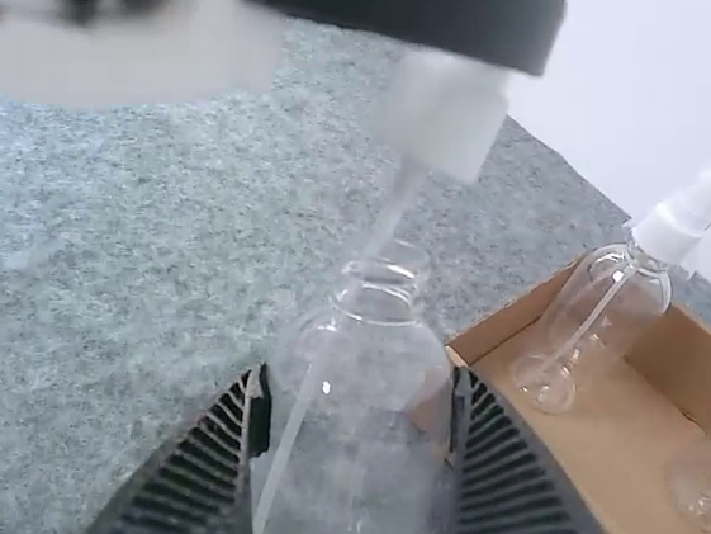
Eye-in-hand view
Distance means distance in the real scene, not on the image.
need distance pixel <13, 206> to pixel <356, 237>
approx. 183 mm
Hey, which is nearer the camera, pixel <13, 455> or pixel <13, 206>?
pixel <13, 455>
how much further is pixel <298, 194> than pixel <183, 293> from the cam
approx. 71 mm
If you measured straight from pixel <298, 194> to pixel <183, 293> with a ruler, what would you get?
approx. 105 mm
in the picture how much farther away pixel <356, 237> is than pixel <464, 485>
approx. 254 mm
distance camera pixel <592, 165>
approx. 473 mm
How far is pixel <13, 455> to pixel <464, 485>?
approx. 200 mm
